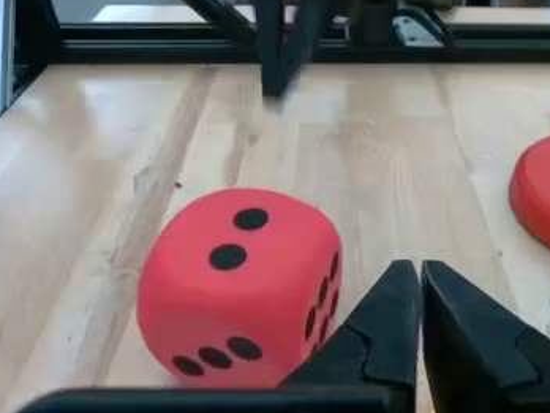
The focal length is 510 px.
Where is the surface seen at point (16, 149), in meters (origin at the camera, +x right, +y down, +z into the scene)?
(-0.213, -0.049, 0.474)

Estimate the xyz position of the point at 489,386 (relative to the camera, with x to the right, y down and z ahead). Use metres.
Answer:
(0.026, 0.022, 0.058)

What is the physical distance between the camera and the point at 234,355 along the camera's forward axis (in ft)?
0.79

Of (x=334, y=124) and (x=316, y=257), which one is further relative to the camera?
(x=334, y=124)

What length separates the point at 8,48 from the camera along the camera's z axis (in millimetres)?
537

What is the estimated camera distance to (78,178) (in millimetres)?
436

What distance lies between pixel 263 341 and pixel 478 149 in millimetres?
287

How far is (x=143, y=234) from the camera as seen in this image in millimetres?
378

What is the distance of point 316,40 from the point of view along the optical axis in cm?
27.8

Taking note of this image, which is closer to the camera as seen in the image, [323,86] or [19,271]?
[19,271]

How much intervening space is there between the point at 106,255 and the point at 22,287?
0.05 metres

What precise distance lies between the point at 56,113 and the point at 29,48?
110 millimetres

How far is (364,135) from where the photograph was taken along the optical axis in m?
0.45

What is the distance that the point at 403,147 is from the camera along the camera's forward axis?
43.4 cm

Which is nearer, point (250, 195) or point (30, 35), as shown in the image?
point (250, 195)

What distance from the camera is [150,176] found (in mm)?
431

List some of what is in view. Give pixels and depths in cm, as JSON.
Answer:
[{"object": "red die", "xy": [242, 287], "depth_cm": 22.9}]

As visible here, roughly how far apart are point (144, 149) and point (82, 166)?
4.9cm
